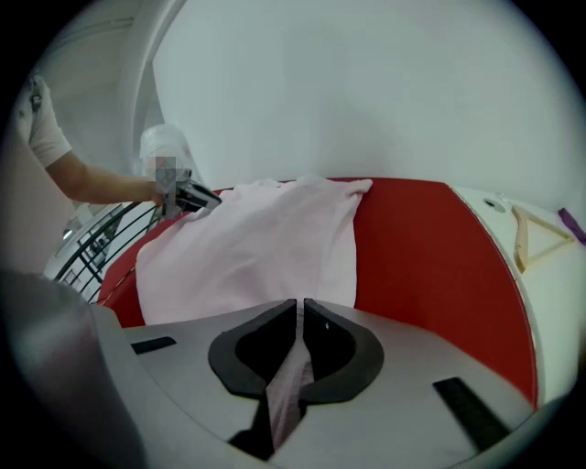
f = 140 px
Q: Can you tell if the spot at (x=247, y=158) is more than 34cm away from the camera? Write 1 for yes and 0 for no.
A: 1
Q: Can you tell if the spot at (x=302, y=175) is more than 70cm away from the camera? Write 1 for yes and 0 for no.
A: 0
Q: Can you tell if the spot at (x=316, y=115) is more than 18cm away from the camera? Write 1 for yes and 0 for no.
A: 1
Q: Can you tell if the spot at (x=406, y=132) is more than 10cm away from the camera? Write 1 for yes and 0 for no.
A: 1
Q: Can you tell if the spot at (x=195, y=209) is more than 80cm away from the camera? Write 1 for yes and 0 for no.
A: 0
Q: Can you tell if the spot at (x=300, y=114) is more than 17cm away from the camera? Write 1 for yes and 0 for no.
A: 1
